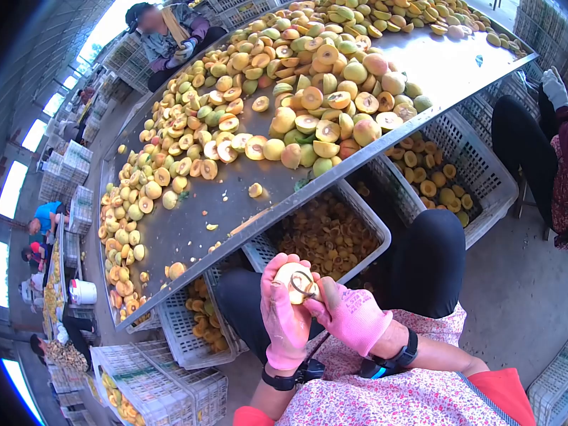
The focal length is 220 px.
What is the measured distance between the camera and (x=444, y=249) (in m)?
0.275

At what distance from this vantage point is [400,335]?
250 millimetres

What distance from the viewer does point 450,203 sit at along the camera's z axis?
64.4cm

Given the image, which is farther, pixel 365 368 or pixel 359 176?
pixel 359 176

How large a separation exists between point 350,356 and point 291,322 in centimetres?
15.2

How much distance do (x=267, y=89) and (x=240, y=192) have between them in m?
0.361

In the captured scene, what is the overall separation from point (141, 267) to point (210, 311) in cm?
34.1

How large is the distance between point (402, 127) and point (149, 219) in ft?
2.756

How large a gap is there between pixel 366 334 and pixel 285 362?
13.0 centimetres

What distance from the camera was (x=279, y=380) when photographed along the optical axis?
0.281m

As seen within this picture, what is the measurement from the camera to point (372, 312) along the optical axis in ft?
0.900

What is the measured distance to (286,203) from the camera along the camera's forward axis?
0.444m

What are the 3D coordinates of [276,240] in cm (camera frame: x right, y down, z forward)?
(-3.2, 11.5, 91.3)

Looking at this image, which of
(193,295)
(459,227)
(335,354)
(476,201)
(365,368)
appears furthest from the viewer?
(193,295)

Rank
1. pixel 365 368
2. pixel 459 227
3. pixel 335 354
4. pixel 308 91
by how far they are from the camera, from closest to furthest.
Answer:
pixel 365 368
pixel 459 227
pixel 335 354
pixel 308 91

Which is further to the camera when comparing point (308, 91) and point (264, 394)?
point (308, 91)

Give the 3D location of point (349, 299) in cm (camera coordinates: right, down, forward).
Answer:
(9.0, 12.0, 27.8)

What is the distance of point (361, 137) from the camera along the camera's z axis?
0.436 meters

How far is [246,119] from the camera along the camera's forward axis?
0.657m

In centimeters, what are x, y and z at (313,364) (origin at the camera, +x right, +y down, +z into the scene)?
(4.4, 25.6, 30.3)

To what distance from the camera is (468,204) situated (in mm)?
620

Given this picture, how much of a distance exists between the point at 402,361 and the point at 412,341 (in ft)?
0.113

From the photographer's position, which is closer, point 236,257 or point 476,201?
point 476,201
